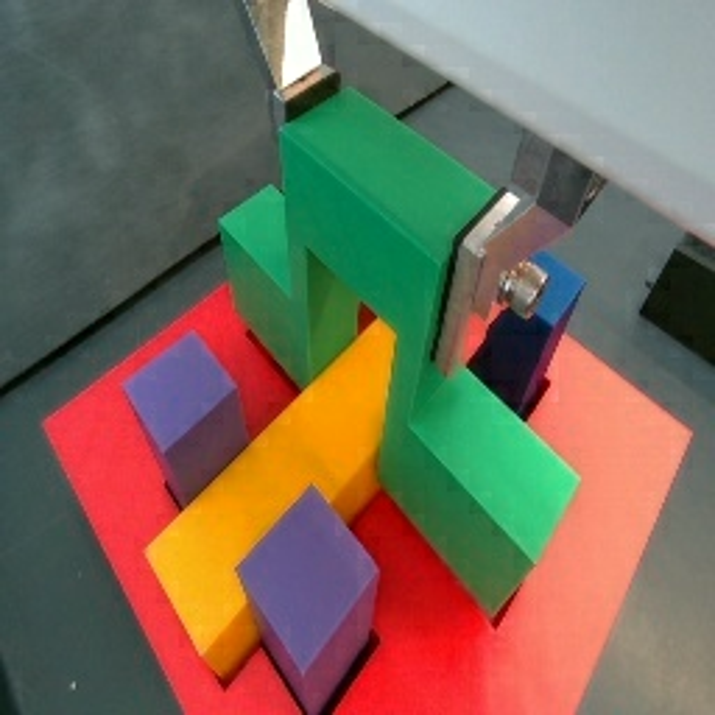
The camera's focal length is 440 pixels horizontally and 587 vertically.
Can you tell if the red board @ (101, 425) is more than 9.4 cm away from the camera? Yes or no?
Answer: Yes.
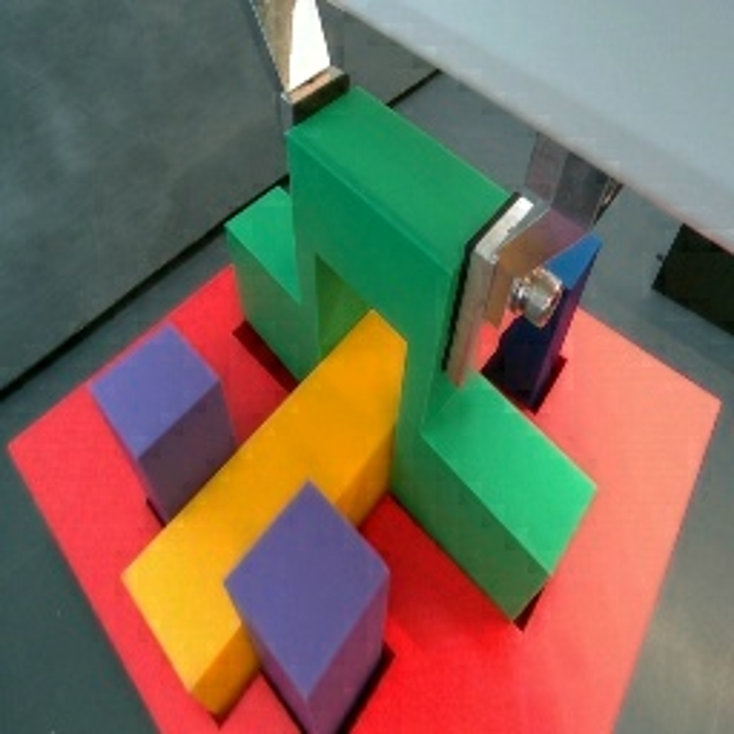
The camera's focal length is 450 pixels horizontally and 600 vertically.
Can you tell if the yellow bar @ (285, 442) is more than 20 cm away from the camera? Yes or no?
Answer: No.
